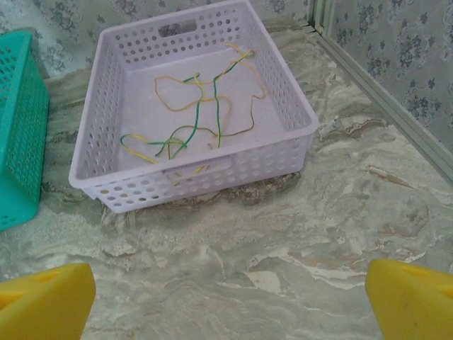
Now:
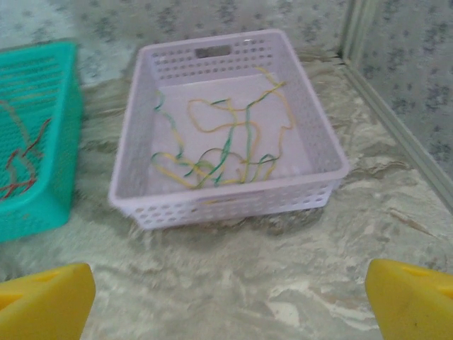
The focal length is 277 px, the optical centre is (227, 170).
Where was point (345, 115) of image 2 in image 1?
[319, 80]
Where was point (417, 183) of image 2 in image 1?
[395, 138]
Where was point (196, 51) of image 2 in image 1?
[160, 29]
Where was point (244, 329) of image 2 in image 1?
[224, 302]
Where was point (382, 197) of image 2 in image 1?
[360, 156]
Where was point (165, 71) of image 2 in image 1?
[130, 54]
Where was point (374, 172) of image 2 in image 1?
[351, 132]
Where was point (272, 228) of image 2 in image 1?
[249, 198]
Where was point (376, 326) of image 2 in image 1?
[360, 284]
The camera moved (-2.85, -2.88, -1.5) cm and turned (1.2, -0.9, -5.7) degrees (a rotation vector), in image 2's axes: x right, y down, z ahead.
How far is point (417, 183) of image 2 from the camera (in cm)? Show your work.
Match in image 1: (395, 138)
Lens distortion: small
Without the rotation = (395, 138) rotated by (-1.2, 0.9, 5.7) degrees = (403, 161)
Disparity in y = 161 - 183 = -22 px
Pixels from centre = 161 - 170 = -9 px
Depth = (focal length * move down - pixels from centre * move ahead) / disparity = (277 * (-2.88) - (-9) * (-1.5)) / (-22) = (-797.76 - 13.5) / (-22) = -811.26 / (-22) = 36.9 cm
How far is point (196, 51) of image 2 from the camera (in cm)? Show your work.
Match in image 1: (160, 29)
Lens distortion: small
Without the rotation = (160, 29) rotated by (-1.2, 0.9, 5.7) degrees = (179, 31)
Disparity in y = 31 - 51 = -20 px
Pixels from centre = 31 - 170 = -139 px
Depth = (focal length * move down - pixels from centre * move ahead) / disparity = (277 * (-2.88) - (-139) * (-1.5)) / (-20) = (-797.76 - 208.5) / (-20) = -1006.26 / (-20) = 50.3 cm
